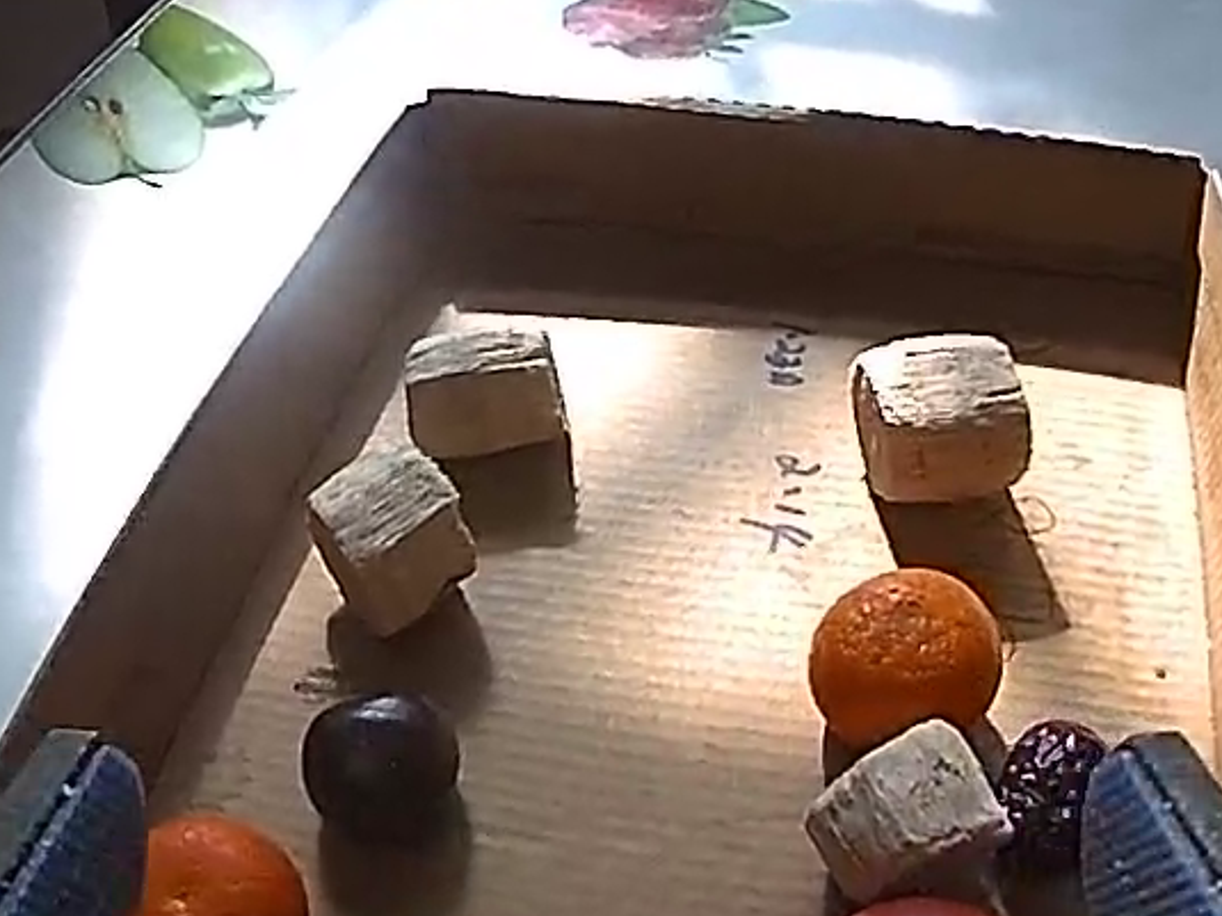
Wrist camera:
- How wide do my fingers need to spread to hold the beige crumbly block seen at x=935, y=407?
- Roughly 3.5cm.
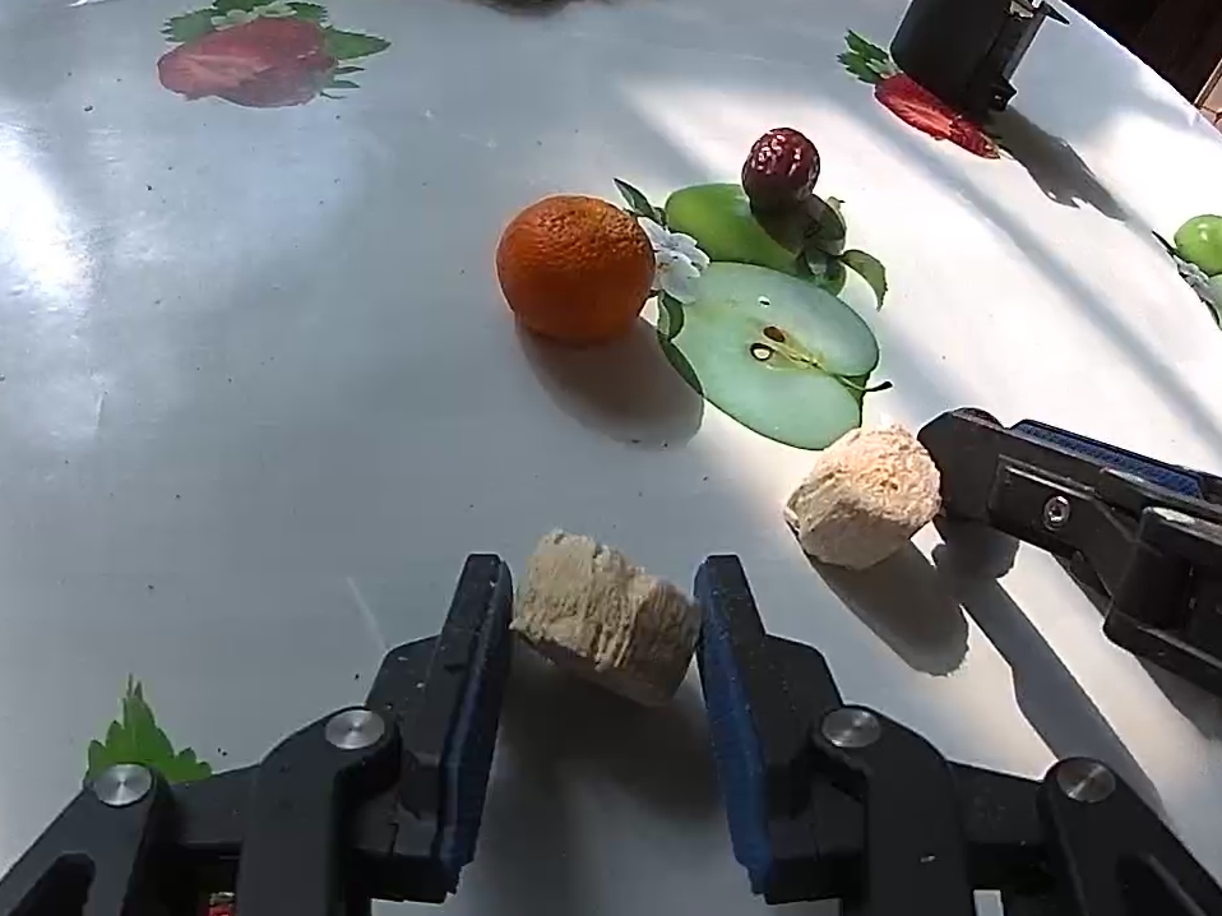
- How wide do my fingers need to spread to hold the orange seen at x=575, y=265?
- Roughly 3.2cm.
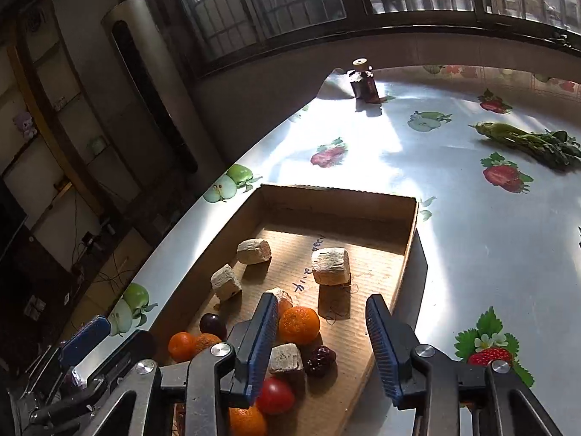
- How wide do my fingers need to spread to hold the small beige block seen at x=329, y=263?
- Roughly 3.1cm.
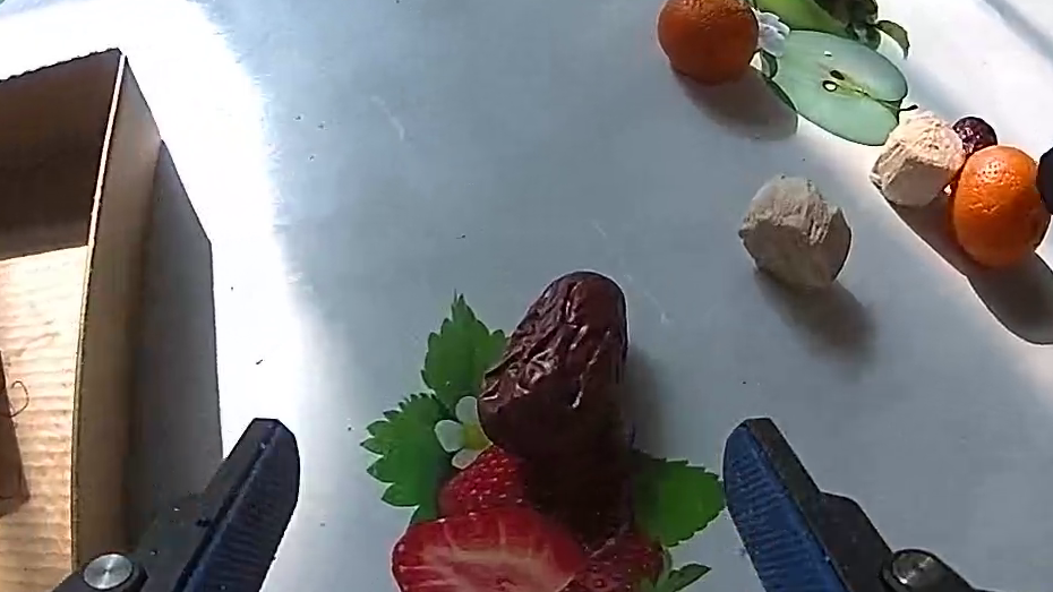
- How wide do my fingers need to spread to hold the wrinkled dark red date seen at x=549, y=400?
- Roughly 2.7cm.
